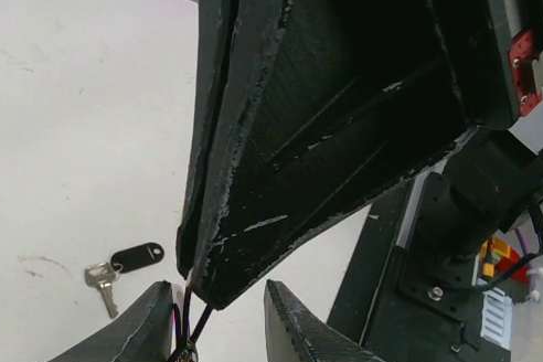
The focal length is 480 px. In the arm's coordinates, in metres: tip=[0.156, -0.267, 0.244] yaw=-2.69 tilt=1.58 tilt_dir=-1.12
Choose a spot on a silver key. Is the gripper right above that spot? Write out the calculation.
Silver key: at (98, 273)
Where the gripper would land: (221, 293)
Gap right in the picture ≈ -0.062 m
Gap up in the picture ≈ 0.151 m
Picture right, in the arm's axes = (cos(yaw), sin(yaw)) = (cos(-2.69), sin(-2.69)) = (-0.900, -0.436)
Picture up, in the arm's axes = (-sin(yaw), cos(yaw)) = (0.436, -0.900)
Move = gap right × picture right + gap up × picture up = -0.062 × (-0.900, -0.436) + 0.151 × (0.436, -0.900) = (0.122, -0.109) m
New position = tip + move = (0.156, -0.267) + (0.122, -0.109) = (0.278, -0.376) m
Distance to move = √(0.122² + (-0.109)²) = 0.164 m
Lined up (within 0.02 m)? 0.164 ≥ 0.02, so no
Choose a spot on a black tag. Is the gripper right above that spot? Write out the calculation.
Black tag: at (144, 255)
Where the gripper would land: (221, 293)
Gap right in the picture ≈ -0.027 m
Gap up in the picture ≈ 0.173 m
Picture right, in the arm's axes = (cos(yaw), sin(yaw)) = (cos(-2.69), sin(-2.69)) = (-0.900, -0.436)
Picture up, in the arm's axes = (-sin(yaw), cos(yaw)) = (0.436, -0.900)
Move = gap right × picture right + gap up × picture up = -0.027 × (-0.900, -0.436) + 0.173 × (0.436, -0.900) = (0.100, -0.144) m
New position = tip + move = (0.156, -0.267) + (0.100, -0.144) = (0.256, -0.411) m
Distance to move = √(0.100² + (-0.144)²) = 0.175 m
Lined up (within 0.02 m)? 0.175 ≥ 0.02, so no
